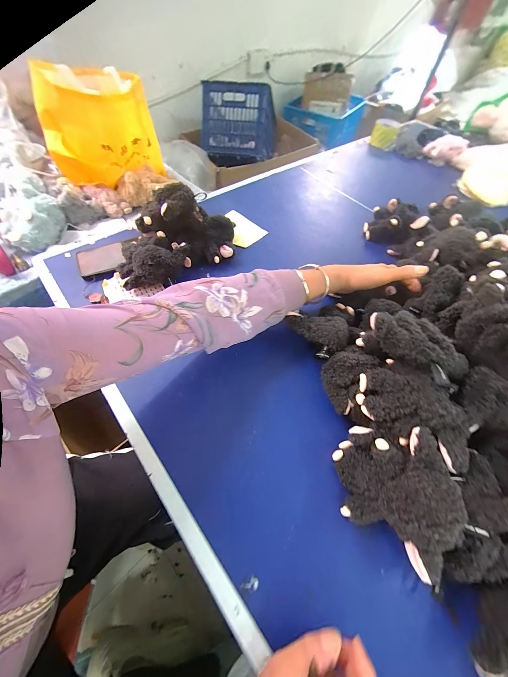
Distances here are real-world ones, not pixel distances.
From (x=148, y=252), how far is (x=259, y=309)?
231mm

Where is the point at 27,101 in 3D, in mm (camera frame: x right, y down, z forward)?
(-614, -640, 662)

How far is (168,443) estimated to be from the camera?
339mm

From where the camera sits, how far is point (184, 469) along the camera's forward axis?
323 millimetres

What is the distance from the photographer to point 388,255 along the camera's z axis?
572 millimetres

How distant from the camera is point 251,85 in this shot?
1135 mm

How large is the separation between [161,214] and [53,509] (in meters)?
0.436

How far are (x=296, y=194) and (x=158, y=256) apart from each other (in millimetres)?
470

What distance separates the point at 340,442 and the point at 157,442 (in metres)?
0.250

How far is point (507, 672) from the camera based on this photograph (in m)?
0.215

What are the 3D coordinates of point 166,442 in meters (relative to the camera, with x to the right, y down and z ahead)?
(-0.121, 0.144, 0.340)

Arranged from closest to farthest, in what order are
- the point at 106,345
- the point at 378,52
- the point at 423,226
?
the point at 106,345 → the point at 423,226 → the point at 378,52

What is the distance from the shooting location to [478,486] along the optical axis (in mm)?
264

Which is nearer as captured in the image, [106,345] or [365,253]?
[106,345]

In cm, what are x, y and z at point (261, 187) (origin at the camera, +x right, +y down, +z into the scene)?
(2.1, -42.9, 69.4)

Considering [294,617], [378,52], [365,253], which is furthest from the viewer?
[378,52]

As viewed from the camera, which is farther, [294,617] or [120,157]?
[120,157]

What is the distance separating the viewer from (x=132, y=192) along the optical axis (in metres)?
0.589

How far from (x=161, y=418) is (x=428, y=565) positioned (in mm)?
345

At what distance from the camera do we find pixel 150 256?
42.4 centimetres

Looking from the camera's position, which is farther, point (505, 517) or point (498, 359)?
point (498, 359)

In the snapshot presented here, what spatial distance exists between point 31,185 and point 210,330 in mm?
552

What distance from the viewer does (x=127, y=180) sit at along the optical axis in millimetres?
569
